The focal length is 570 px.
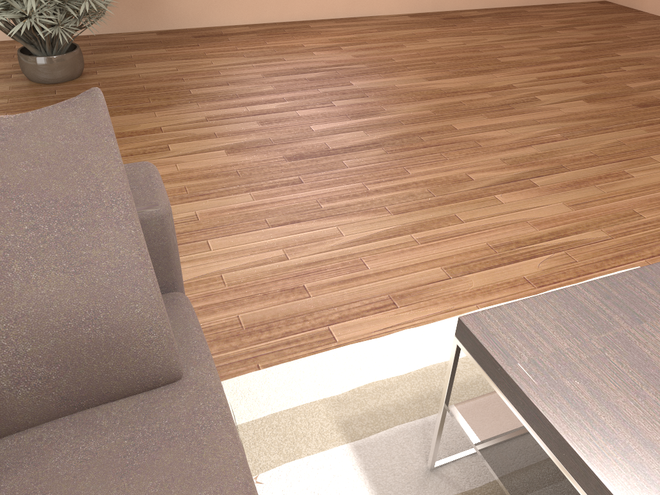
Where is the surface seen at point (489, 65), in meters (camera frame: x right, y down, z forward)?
(1.30, -1.49, 4.66)

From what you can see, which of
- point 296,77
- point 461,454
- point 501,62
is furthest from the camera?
point 501,62

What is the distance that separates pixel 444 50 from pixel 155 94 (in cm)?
253

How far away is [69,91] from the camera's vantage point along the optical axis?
3884mm

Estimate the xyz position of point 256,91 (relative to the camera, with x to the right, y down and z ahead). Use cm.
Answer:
(-51, -110, 401)

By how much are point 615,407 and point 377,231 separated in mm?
1581

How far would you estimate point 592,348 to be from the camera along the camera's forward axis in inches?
47.2

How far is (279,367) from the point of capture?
187 cm

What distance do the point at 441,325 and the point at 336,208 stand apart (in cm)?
89

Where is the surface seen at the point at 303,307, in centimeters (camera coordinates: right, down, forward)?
(-10, 22, 213)

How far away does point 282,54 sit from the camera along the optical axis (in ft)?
15.5

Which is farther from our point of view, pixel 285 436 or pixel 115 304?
pixel 285 436

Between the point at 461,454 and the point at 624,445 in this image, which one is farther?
the point at 461,454

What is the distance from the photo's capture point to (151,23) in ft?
17.0

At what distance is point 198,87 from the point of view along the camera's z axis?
4.03 metres

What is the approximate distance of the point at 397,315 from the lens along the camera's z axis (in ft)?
6.92

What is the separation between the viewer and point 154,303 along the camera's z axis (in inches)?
40.4

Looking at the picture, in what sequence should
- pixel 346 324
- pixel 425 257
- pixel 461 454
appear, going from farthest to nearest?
pixel 425 257
pixel 346 324
pixel 461 454

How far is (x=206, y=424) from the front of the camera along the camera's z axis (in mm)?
1023

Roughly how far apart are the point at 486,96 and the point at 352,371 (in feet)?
9.34

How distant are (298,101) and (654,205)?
224cm

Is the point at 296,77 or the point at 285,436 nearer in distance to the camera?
the point at 285,436

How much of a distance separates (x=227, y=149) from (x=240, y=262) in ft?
3.57
